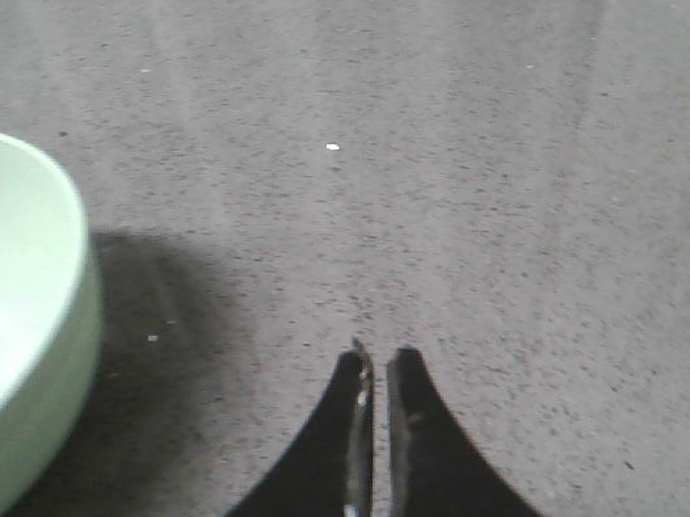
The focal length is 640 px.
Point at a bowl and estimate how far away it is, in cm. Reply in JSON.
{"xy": [22, 288], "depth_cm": 31.6}
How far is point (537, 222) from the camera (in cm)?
36.0
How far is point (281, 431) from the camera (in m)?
0.279
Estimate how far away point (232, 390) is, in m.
0.295
